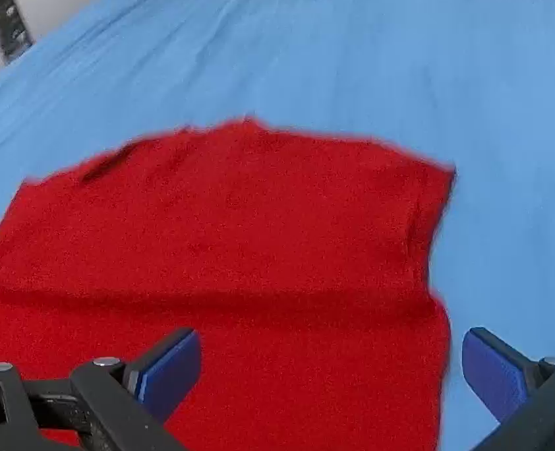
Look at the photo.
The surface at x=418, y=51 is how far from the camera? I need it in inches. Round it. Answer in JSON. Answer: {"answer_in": 21}
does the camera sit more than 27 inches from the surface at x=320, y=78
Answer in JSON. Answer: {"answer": false}
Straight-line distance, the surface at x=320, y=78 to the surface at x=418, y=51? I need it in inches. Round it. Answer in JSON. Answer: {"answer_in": 5}
